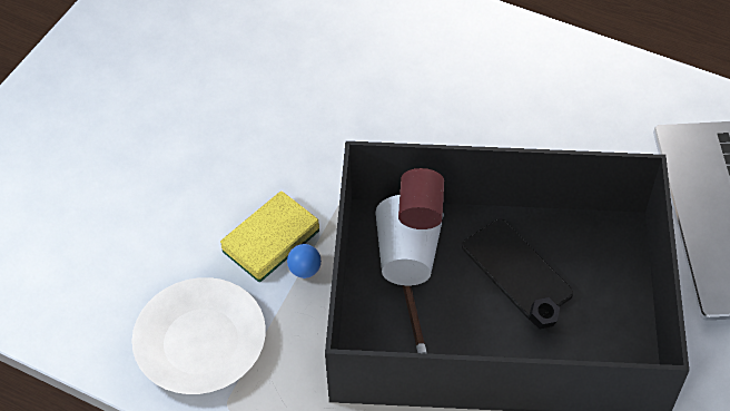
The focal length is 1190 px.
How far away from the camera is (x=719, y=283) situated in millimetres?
1486

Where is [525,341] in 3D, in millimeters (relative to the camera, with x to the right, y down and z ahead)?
(197, 166, 1452)

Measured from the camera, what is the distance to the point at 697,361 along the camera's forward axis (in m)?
1.437

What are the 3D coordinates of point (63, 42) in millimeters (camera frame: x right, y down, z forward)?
(-442, -239, 1759)

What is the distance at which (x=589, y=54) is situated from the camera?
1.732m

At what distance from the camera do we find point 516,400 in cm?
137.9

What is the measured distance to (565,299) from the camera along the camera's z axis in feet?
4.847

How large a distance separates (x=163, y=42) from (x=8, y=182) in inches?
12.26

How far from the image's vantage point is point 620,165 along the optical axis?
1484 millimetres

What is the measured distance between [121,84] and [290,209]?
350mm

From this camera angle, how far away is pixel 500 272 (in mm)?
1501

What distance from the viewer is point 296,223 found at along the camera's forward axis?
1534 mm

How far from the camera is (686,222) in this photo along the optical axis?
154.1 centimetres

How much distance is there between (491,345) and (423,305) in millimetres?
99

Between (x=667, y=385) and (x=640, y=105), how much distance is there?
19.32 inches

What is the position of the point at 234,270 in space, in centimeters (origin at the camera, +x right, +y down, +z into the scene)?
(-16.6, 8.2, 152.4)
